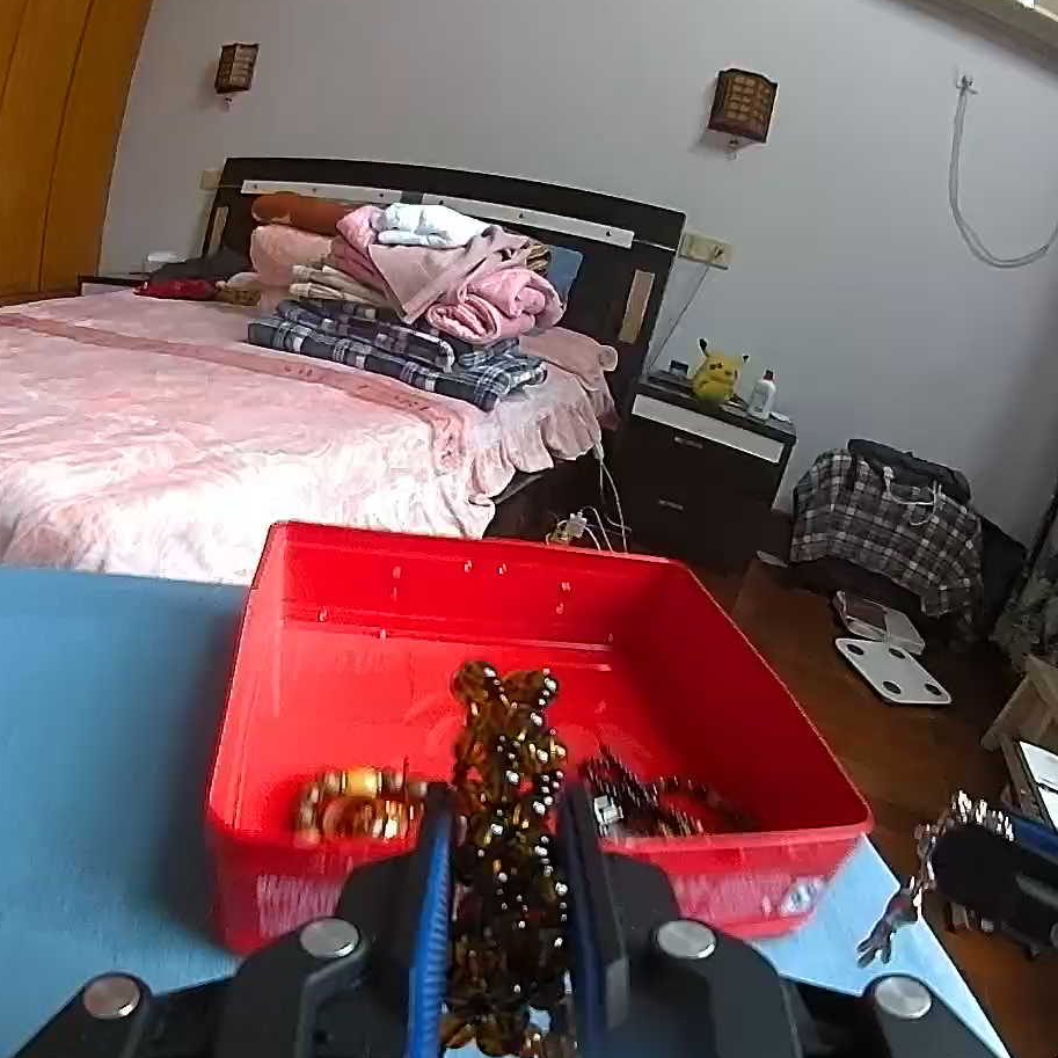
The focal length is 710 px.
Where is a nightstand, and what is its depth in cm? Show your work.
Location: (698, 472)
Opposite edges: (613, 454), (772, 503)
Apparent span = sqrt((772 - 613)^2 + (503 - 454)^2) = 166 px
Actual span: about 48.2 cm
Depth = focal length * actual span / apparent span = 710 * 48.2 / 166 = 206.2 cm
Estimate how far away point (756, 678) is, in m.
0.338
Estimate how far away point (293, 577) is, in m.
0.383
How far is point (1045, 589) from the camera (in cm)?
164.2
